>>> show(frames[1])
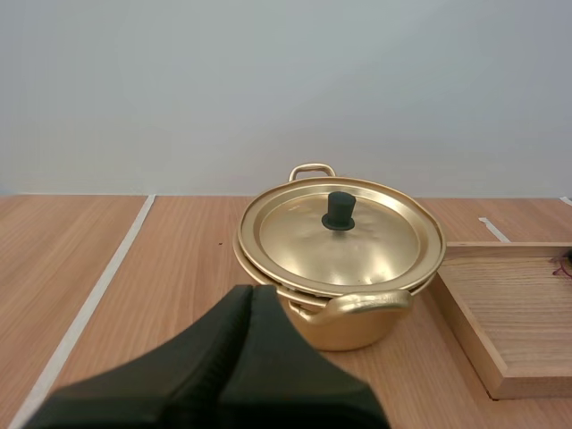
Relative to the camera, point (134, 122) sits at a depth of 16.9 inches.
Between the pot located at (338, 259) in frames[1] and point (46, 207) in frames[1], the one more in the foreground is the pot located at (338, 259) in frames[1].
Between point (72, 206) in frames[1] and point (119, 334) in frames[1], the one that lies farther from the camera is point (72, 206) in frames[1].
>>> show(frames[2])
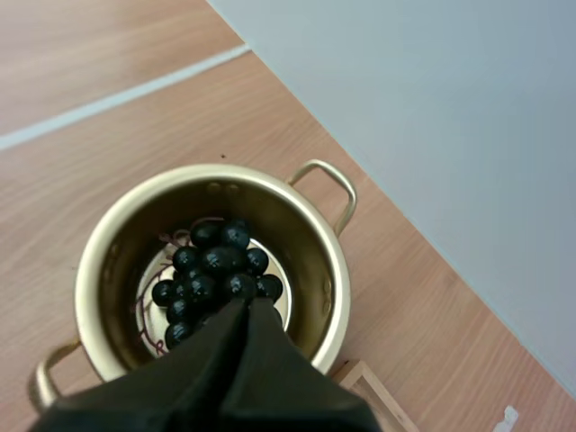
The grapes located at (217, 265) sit 8.2 inches from the camera.
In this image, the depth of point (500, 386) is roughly 12.1 inches.
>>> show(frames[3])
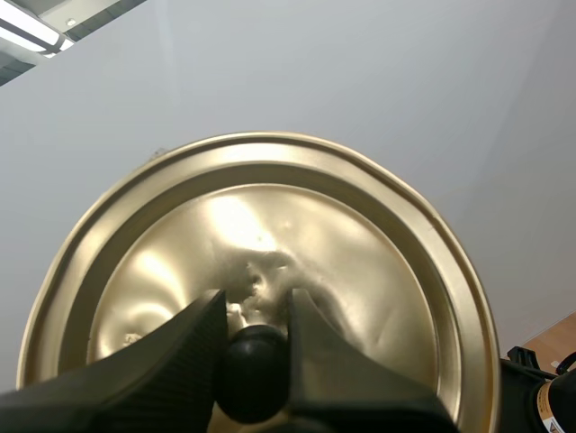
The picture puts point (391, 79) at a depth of 19.3 inches.
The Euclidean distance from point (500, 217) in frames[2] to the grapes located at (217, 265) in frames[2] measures 8.8 inches.
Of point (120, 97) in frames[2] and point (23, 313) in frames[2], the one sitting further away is point (120, 97) in frames[2].
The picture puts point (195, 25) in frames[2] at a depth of 15.6 inches.
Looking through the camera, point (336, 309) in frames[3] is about 5.6 inches away.
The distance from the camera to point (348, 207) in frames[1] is 10.7 inches.
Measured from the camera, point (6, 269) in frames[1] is 13.3 inches away.
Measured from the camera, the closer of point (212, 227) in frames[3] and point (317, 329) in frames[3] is point (317, 329) in frames[3].
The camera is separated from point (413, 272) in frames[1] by 9.6 inches.
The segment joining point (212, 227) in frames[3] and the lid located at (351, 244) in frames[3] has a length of 2.3 inches.
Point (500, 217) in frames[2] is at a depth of 10.9 inches.
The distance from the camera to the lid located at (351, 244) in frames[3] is 5.8 inches.
